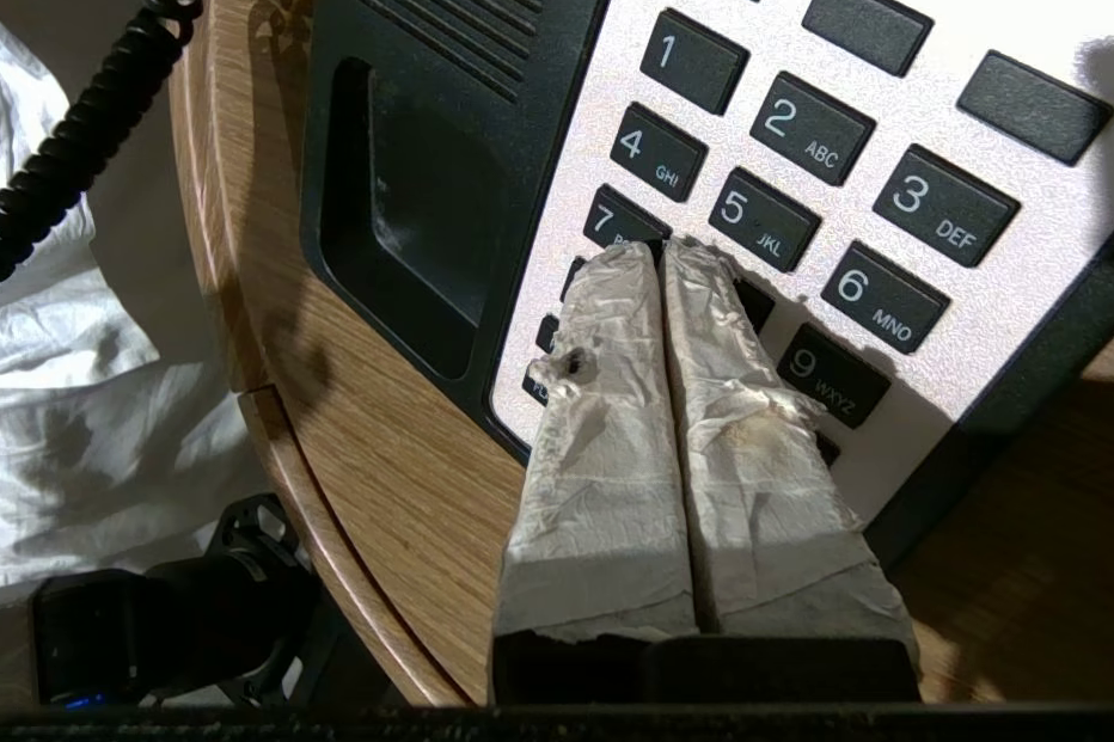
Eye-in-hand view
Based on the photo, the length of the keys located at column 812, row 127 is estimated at 1.5 cm.
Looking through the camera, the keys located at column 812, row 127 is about 10.4 cm away.
